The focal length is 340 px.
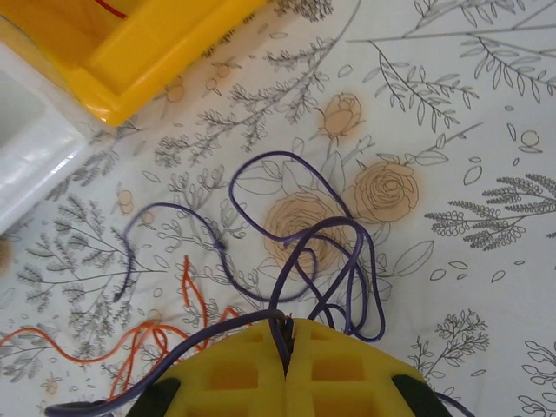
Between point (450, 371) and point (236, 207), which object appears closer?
point (450, 371)

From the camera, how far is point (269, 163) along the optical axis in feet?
0.54

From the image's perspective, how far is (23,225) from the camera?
0.23 metres

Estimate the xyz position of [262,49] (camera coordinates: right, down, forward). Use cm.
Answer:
(-0.9, -7.9, 16.7)

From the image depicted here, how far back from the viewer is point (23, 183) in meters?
0.17

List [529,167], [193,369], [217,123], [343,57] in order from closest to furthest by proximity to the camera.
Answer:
[193,369] → [529,167] → [343,57] → [217,123]

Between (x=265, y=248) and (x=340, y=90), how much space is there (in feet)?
0.27

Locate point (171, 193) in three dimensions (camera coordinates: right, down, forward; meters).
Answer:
(-0.059, -0.008, 0.184)

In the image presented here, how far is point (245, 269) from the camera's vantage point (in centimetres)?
16.8

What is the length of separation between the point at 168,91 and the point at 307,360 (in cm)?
16.5

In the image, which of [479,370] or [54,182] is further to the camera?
[54,182]

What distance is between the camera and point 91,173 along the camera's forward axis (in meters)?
0.20

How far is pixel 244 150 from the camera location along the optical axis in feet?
0.56

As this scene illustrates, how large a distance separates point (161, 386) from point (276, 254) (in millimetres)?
103

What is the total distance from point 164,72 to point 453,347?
0.554 ft

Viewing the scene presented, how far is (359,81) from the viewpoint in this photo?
15.0cm

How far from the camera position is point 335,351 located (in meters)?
0.07
